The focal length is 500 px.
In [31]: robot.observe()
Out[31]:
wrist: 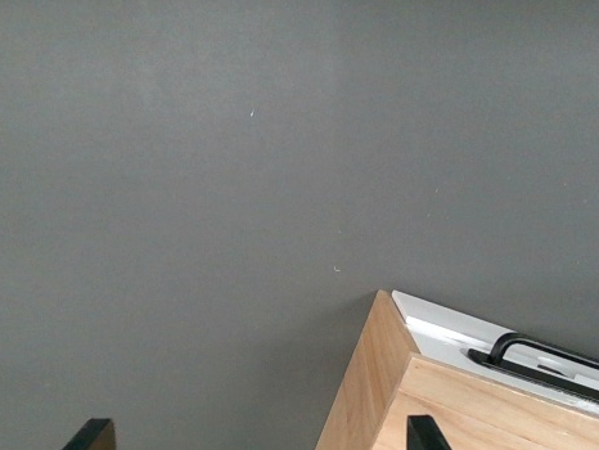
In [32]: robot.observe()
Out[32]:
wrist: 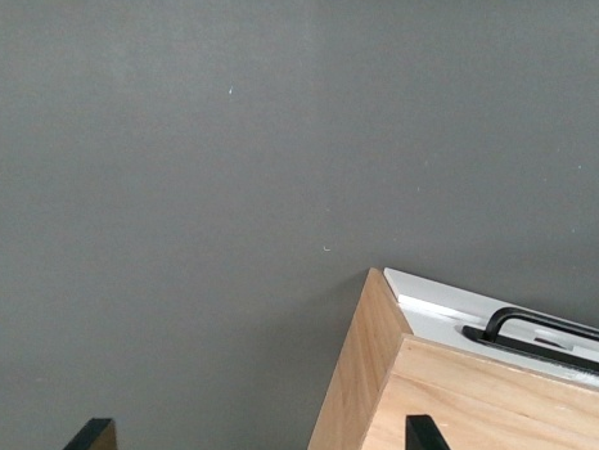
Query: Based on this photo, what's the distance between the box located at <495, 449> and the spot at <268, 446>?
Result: 0.326 m
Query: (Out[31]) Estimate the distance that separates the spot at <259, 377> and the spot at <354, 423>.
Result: 0.165 m
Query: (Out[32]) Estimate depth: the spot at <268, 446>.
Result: 0.626 m
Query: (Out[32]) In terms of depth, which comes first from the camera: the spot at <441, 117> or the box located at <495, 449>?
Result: the box located at <495, 449>
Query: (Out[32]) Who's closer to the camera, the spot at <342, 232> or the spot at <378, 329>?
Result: the spot at <378, 329>
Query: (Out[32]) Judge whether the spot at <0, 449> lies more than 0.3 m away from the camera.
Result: yes
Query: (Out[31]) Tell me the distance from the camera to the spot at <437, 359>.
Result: 0.399 m
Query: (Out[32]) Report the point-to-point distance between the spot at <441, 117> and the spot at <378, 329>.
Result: 0.248 m
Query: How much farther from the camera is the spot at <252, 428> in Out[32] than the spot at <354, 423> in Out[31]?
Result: 0.134 m
